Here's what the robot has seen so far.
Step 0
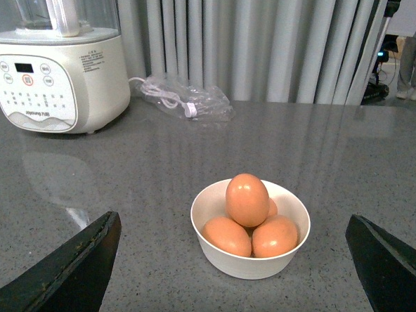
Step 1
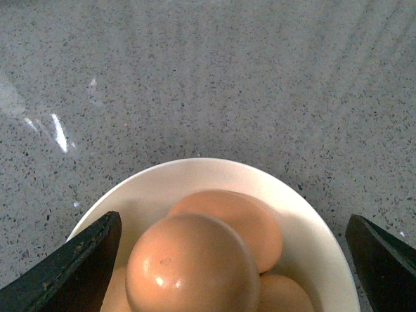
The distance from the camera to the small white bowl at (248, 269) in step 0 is 25 cm.
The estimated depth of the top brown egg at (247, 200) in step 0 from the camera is 26 cm.
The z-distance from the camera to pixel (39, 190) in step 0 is 38 cm.
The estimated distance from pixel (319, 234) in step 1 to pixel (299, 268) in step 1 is 2 cm.
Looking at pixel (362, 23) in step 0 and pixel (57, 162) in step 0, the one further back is pixel (362, 23) in step 0.
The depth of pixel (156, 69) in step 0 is 70 cm.
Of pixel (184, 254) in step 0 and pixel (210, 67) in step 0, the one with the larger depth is pixel (210, 67) in step 0.
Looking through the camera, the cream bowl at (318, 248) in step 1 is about 12 cm away.
